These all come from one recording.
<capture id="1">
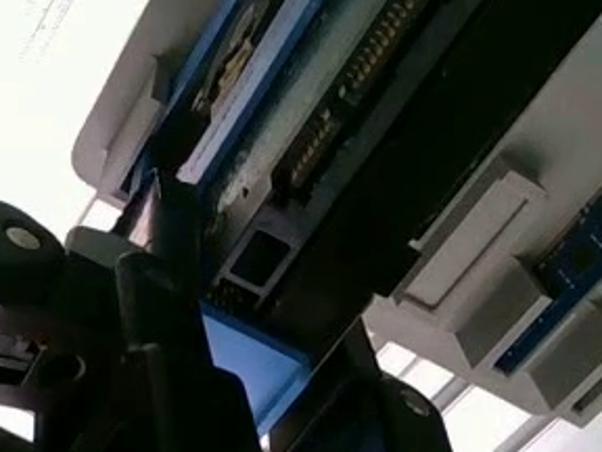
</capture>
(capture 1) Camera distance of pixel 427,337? Pixel 427,337 appears at a camera distance of 30.0cm.
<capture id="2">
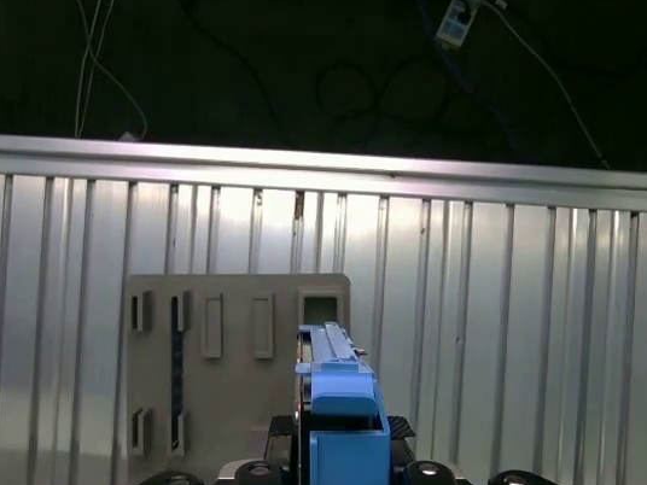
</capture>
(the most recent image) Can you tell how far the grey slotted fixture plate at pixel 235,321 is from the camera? In camera coordinates, the grey slotted fixture plate at pixel 235,321 has a depth of 43.6cm.
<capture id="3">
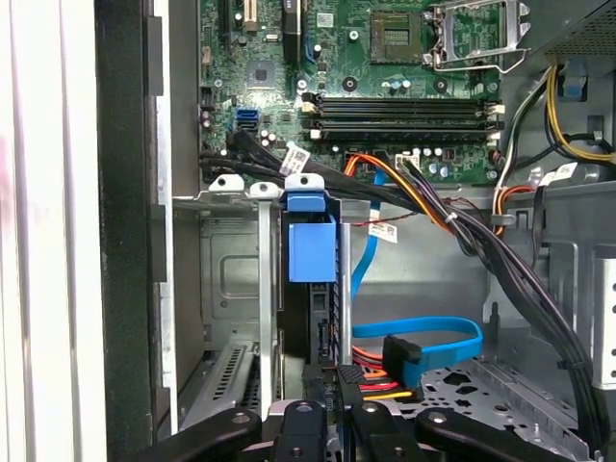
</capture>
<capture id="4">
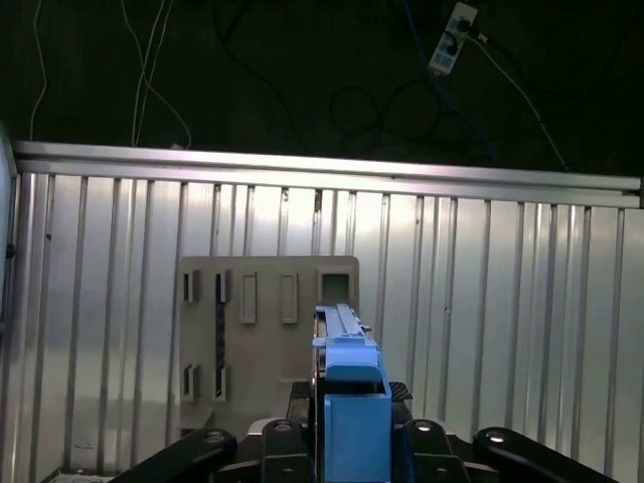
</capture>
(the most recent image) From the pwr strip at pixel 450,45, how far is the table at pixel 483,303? As the crow flies, the pwr strip at pixel 450,45 to the table at pixel 483,303 is 112.9cm.
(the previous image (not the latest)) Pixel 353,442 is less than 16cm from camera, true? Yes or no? yes
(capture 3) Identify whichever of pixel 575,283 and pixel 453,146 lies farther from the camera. Depth comparison of pixel 575,283 and pixel 453,146: the farther is pixel 453,146.
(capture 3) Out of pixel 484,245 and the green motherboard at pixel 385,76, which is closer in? Comparing pixel 484,245 and the green motherboard at pixel 385,76, the smaller distance from the camera belongs to pixel 484,245.
